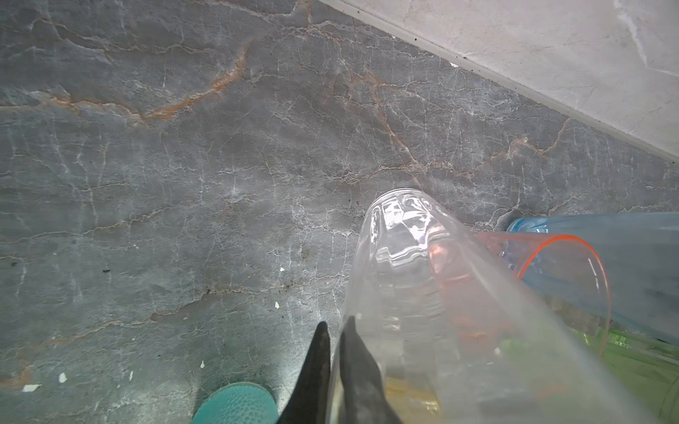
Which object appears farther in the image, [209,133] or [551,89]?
[551,89]

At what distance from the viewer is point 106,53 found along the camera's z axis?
0.473 feet

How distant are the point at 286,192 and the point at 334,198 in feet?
0.12

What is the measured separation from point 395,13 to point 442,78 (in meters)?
0.07

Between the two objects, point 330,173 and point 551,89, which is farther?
point 551,89

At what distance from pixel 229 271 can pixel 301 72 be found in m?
0.14

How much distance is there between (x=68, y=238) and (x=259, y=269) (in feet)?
0.36

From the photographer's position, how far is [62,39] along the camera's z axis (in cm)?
13.8

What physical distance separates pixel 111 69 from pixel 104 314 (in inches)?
5.53

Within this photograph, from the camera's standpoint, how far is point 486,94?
232 millimetres

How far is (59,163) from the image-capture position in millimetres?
137

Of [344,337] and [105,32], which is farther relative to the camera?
[105,32]

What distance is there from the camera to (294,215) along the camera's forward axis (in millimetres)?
177

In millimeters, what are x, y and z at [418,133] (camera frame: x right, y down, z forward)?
(69, -57, 209)

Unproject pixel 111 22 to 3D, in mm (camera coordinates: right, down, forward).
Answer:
(-140, -103, 145)

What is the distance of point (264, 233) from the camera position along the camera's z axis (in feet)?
0.56

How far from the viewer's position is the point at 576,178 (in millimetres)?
271

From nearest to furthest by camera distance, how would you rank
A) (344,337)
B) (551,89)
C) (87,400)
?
1. (344,337)
2. (87,400)
3. (551,89)

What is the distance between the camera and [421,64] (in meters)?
0.21

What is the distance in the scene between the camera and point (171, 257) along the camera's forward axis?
0.15 meters

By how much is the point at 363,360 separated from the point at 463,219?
7.68 inches

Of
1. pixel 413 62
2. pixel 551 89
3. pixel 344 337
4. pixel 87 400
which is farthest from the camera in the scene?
pixel 551 89

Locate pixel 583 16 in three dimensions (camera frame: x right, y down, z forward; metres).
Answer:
(0.190, -0.135, 0.183)
